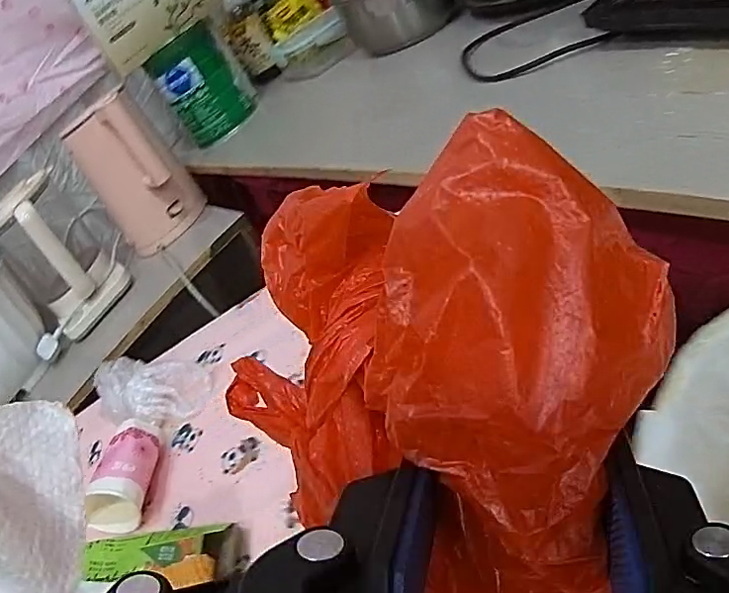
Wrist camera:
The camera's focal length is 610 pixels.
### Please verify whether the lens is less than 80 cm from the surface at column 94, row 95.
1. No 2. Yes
1.

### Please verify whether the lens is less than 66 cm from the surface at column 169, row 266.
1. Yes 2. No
2.

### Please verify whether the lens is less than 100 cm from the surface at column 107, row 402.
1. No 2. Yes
2.

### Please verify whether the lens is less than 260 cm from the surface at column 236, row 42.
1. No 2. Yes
2.

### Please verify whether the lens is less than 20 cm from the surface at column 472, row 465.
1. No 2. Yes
2.

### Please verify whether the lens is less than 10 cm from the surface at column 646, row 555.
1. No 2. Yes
2.

